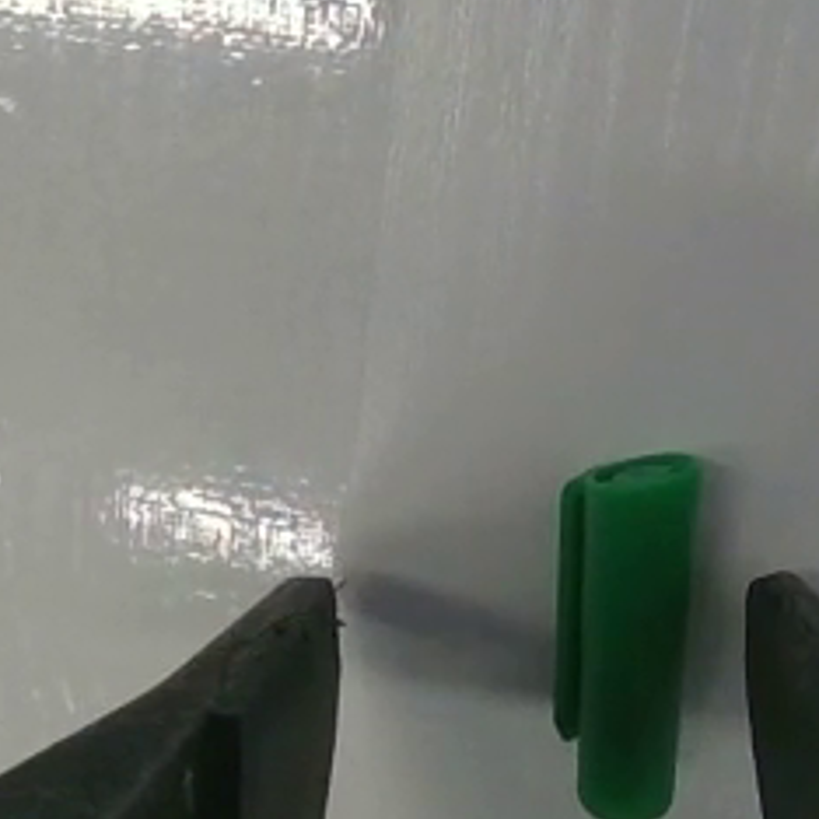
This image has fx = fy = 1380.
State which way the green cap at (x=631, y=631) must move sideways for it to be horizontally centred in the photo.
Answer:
left
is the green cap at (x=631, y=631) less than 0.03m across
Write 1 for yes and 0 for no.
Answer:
1
